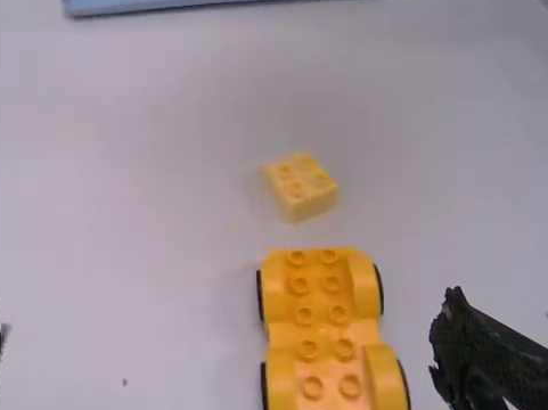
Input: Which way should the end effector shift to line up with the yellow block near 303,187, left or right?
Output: right
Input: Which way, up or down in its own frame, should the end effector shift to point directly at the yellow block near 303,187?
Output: down
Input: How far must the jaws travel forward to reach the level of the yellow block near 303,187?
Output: 16.5 cm
